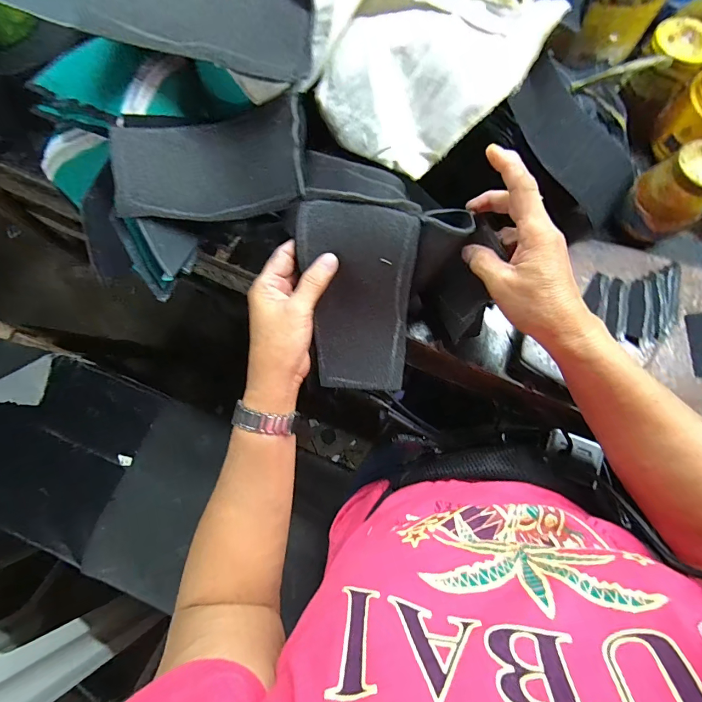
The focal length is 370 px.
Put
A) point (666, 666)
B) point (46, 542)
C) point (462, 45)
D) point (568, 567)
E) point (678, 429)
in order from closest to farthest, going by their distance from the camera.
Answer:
point (666, 666) → point (568, 567) → point (678, 429) → point (462, 45) → point (46, 542)

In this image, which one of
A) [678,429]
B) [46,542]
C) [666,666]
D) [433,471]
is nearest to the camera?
[666,666]

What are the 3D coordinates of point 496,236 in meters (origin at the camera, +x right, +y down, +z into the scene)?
(0.129, -0.102, 0.333)

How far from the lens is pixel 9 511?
55.8cm

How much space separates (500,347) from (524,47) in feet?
0.83

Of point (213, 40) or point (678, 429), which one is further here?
point (213, 40)

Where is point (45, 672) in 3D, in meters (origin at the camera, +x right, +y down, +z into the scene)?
(-0.480, 0.504, 0.587)

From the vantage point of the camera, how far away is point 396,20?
0.32m

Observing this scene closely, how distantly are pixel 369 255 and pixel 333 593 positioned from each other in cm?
24.8

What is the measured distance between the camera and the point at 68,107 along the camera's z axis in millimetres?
363

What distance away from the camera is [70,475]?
572mm

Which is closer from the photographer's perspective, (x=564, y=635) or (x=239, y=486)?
(x=564, y=635)

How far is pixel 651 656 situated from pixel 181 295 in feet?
3.42

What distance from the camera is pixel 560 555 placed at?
0.748ft

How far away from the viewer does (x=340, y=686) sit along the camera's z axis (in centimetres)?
16.5

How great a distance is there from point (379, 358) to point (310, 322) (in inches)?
3.40

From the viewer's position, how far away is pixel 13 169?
45.3 centimetres

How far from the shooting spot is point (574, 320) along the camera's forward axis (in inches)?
10.96

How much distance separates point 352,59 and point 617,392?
354 millimetres

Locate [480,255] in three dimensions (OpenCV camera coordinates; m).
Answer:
(0.109, -0.081, 0.315)

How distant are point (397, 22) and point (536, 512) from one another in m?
0.41

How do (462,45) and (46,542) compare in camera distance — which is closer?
(462,45)

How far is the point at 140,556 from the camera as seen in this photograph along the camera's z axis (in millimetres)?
527
